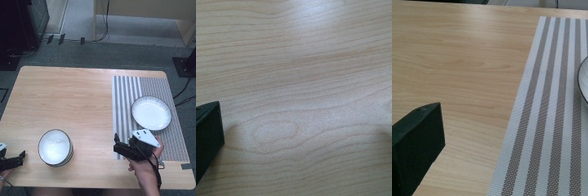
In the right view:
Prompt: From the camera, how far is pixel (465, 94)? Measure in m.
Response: 0.291 m.

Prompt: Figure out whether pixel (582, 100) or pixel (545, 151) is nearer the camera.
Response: Pixel (545, 151).

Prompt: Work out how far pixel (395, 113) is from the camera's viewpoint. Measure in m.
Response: 0.286 m.

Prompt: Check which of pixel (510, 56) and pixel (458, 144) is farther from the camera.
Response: Pixel (510, 56).

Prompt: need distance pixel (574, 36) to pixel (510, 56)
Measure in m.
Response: 0.147 m.

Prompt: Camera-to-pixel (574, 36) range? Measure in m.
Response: 0.358 m.

